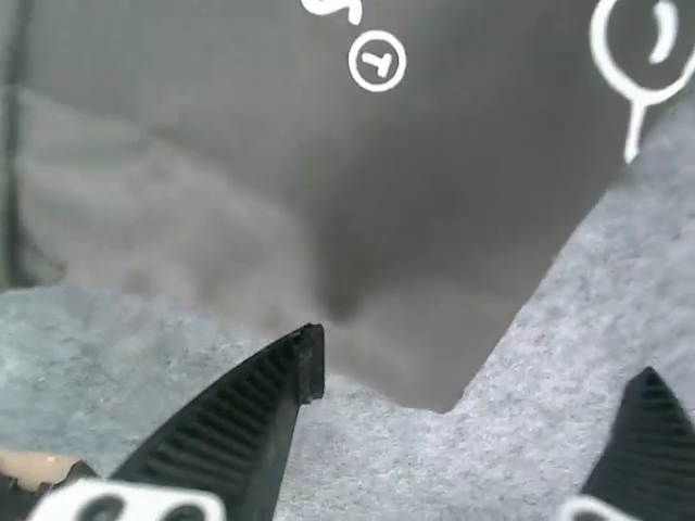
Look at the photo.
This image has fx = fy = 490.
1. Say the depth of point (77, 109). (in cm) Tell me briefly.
In camera coordinates, point (77, 109) has a depth of 12.9 cm.
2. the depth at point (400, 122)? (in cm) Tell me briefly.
Point (400, 122) lies at roughly 13.4 cm from the camera.
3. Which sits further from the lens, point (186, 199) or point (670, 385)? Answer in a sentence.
Comparing point (670, 385) with point (186, 199), the object at greater depth is point (670, 385).
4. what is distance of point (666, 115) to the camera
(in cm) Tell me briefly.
The depth of point (666, 115) is 13.6 cm.
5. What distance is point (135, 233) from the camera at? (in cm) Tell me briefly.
The image puts point (135, 233) at a depth of 14.9 cm.
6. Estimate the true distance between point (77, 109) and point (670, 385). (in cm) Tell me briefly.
The Euclidean distance from point (77, 109) to point (670, 385) measures 22.9 cm.
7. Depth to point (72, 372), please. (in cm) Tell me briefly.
The distance between the lens and point (72, 372) is 18.0 cm.
